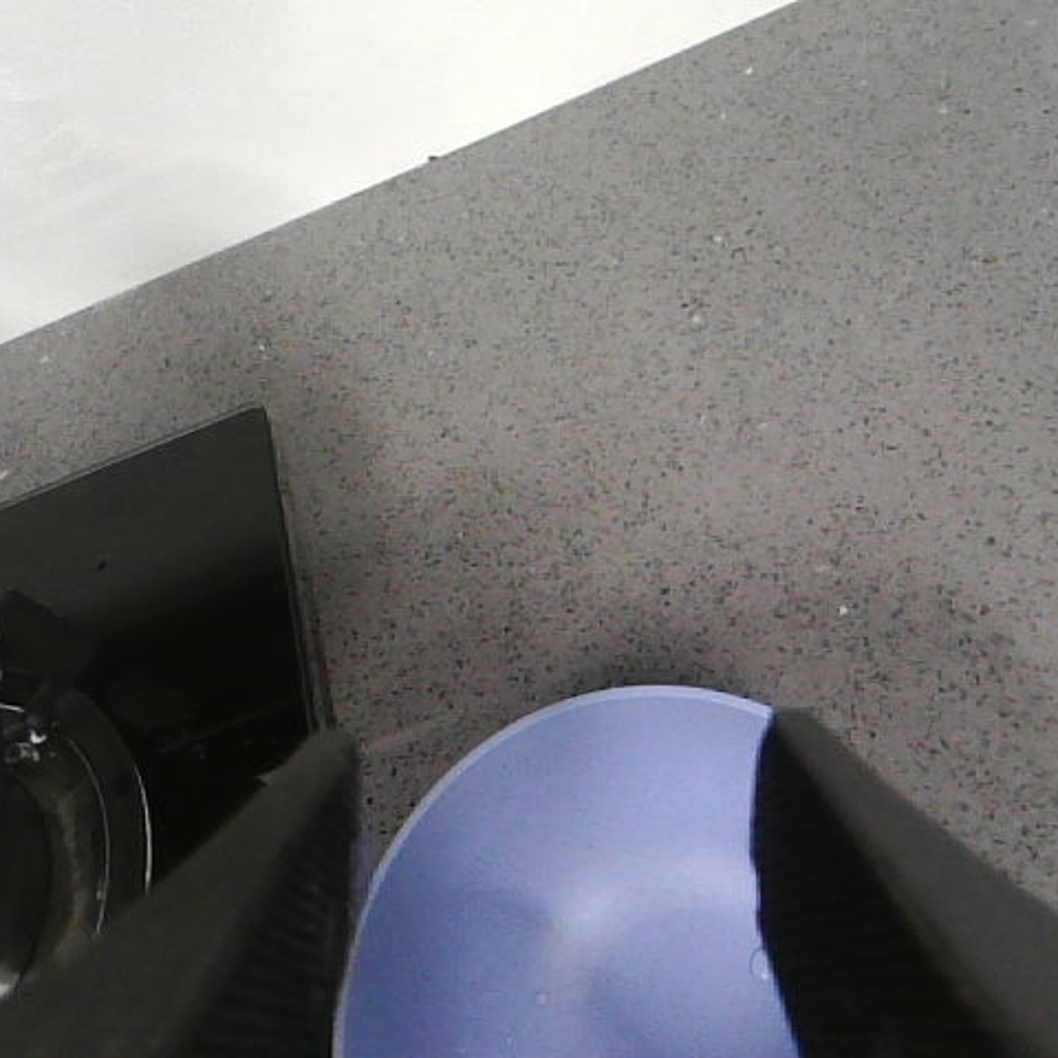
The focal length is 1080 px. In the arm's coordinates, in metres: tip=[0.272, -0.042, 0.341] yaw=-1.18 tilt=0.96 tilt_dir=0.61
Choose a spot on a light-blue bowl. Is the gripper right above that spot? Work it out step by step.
Light-blue bowl: pixel (560, 909)
Spot straight below the gripper: (807, 1035)
Error right in the image ≈ -0.065 m
Error up in the image ≈ 0.036 m
Image right, in the arm's axes = (cos(yaw), sin(yaw)) = (cos(-1.18), sin(-1.18)) = (0.381, -0.925)
Image up, in the arm's axes = (-sin(yaw), cos(yaw)) = (0.925, 0.381)
Move = error right × image right + error up × image up = -0.065 × (0.381, -0.925) + 0.036 × (0.925, 0.381) = (0.009, 0.074) m
Goal = tip + move = (0.272, -0.042) + (0.009, 0.074) = (0.281, 0.032) m
Distance to move = √(0.009² + 0.074²) = 0.075 m
Lined up (within 0.02 m)? 0.075 ≥ 0.02, so no
